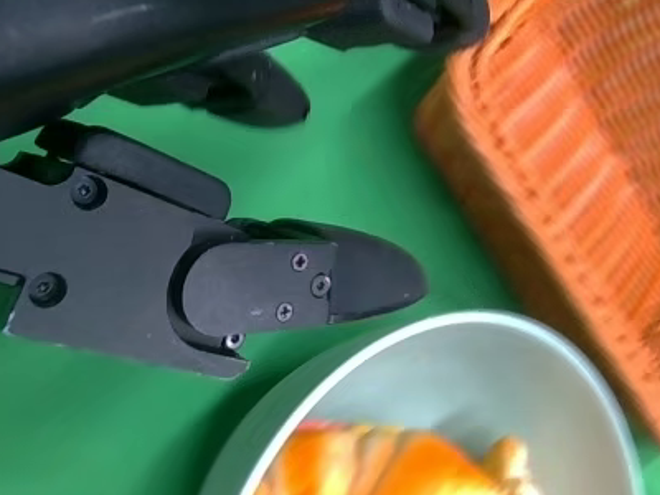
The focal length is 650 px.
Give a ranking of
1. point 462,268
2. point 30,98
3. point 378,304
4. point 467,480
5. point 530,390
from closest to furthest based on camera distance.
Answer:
point 30,98
point 378,304
point 467,480
point 530,390
point 462,268

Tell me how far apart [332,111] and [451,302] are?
0.408ft

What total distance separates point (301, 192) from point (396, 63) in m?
0.092

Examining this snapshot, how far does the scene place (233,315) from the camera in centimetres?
11.9

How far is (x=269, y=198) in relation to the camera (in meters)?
0.307

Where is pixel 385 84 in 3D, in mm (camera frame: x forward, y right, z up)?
(339, 30, 87)

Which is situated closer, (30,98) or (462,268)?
(30,98)

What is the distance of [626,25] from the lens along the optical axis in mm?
365

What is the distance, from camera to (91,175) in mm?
101

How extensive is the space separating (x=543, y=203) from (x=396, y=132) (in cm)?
9.7

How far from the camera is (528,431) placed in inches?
12.77

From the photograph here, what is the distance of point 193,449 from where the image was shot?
28.7 cm

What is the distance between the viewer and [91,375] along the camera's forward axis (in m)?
0.268

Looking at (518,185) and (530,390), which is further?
(530,390)

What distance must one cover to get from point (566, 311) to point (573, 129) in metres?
0.130

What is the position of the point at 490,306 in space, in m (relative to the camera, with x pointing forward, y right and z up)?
(0.372, 0.093, -0.033)

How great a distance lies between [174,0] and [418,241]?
28.1 centimetres

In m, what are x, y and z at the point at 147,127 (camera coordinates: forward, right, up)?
(0.279, -0.078, 0.052)

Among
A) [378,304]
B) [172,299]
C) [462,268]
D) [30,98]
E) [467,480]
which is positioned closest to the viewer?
[30,98]

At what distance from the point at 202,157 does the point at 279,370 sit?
10.4cm

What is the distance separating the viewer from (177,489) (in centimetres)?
28.3

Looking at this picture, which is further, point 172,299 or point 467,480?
point 467,480

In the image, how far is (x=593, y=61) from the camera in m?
0.388
